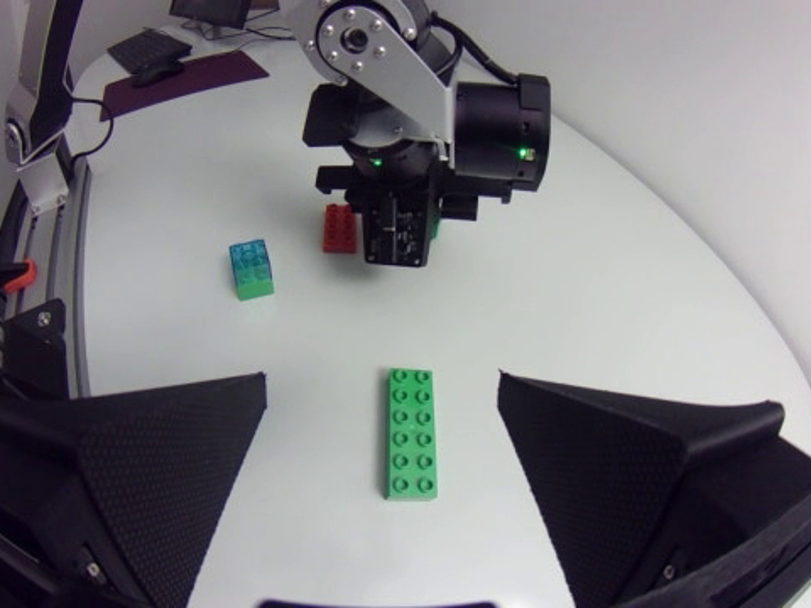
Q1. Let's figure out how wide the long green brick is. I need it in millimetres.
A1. approximately 32 millimeters

